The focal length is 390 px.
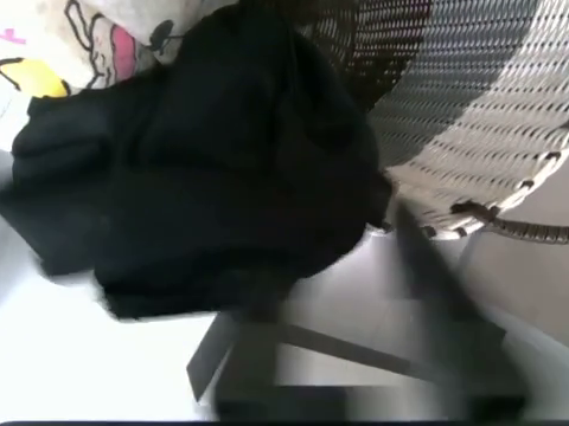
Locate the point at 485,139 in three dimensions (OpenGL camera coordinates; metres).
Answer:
(0.196, 0.072, -0.359)

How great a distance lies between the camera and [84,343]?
648mm

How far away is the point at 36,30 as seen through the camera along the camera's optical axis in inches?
4.95

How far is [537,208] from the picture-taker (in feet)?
2.83

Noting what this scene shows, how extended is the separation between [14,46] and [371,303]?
33.96 inches

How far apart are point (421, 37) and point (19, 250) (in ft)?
2.13

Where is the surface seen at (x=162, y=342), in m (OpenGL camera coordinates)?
(-0.216, -0.233, -0.703)

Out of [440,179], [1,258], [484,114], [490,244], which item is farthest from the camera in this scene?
[490,244]

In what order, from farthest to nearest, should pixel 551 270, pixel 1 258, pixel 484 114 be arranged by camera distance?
pixel 551 270
pixel 1 258
pixel 484 114

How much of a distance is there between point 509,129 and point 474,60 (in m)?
0.16

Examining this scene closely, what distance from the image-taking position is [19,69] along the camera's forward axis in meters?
0.14

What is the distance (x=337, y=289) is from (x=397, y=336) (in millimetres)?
253

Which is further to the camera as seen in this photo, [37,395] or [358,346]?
[358,346]

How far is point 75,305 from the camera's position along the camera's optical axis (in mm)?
623

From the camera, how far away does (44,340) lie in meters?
0.62

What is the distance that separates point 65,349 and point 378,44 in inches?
27.45

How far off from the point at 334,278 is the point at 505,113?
1.725 feet

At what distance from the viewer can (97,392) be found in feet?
2.26

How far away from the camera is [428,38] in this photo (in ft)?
1.75

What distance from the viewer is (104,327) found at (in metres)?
0.65

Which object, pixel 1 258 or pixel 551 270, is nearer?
pixel 1 258

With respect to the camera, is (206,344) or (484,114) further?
(206,344)

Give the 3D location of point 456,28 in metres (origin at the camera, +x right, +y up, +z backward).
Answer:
(0.233, 0.249, -0.499)
